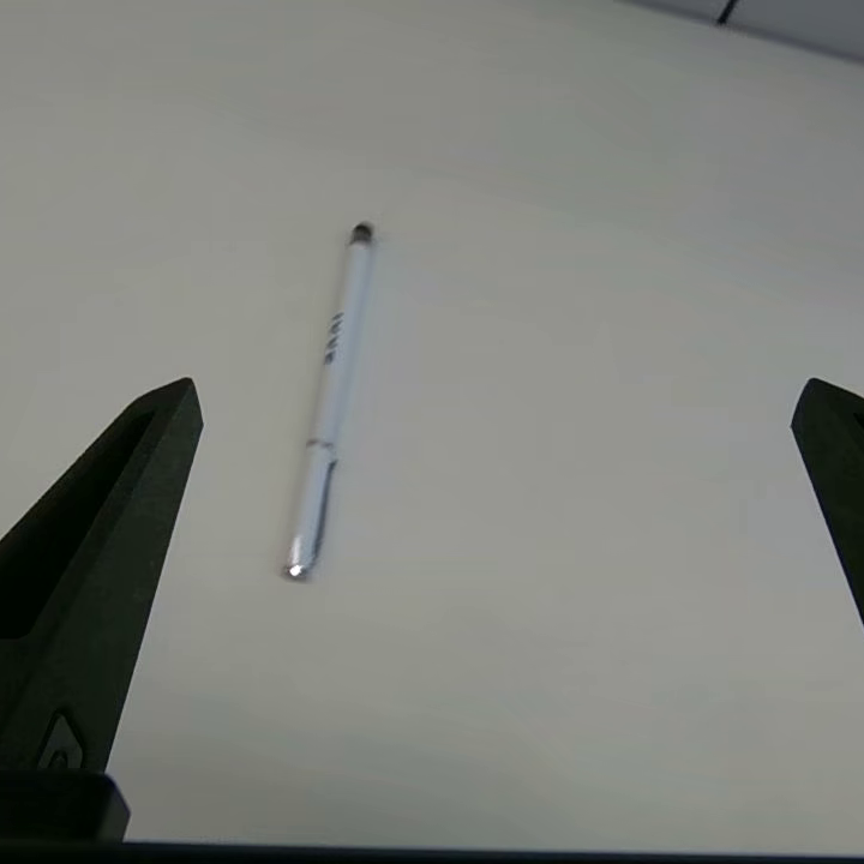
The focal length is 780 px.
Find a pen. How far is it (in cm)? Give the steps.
Location: (359, 250)
Opposite edges: (298, 579), (363, 224)
Size in pixels = sqrt((363 - 298)**2 + (579 - 224)**2) = 361 px
True size ~ 16.8 cm
Depth = focal length * true size / size in pixels = 780 * 16.8 / 361 = 36.3 cm
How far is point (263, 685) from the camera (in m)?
0.30
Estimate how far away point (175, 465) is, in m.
0.12
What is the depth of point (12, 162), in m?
0.38
